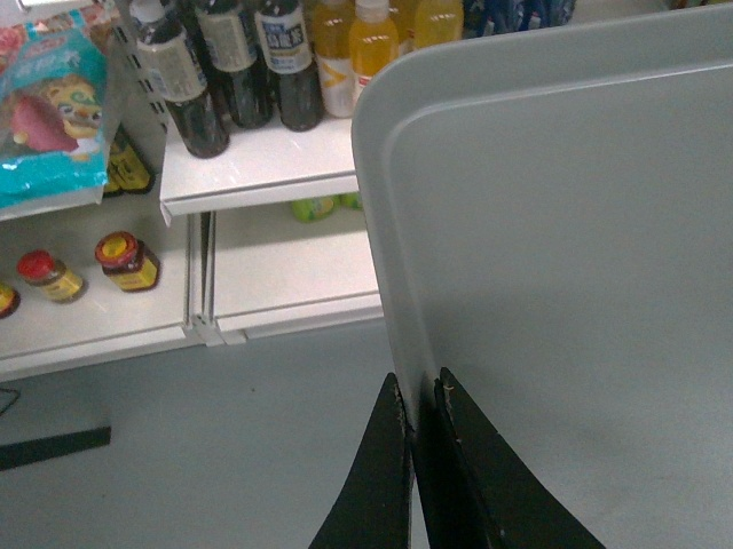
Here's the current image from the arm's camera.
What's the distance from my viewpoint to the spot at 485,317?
Approximately 11.2 cm

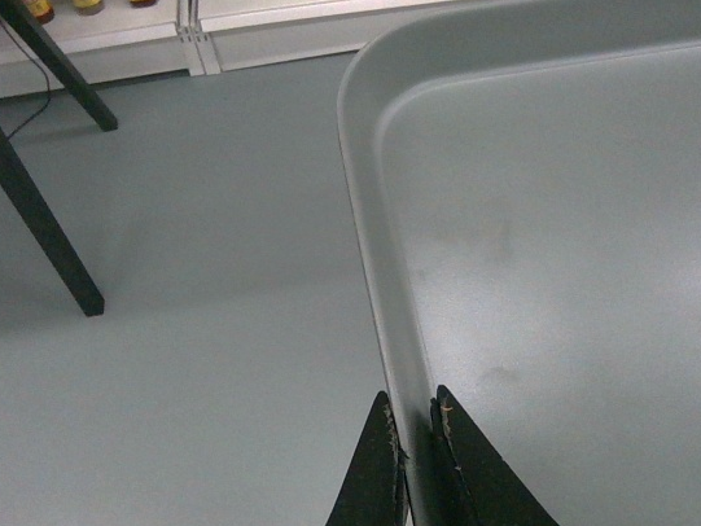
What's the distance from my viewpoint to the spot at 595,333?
Approximately 10.9 cm

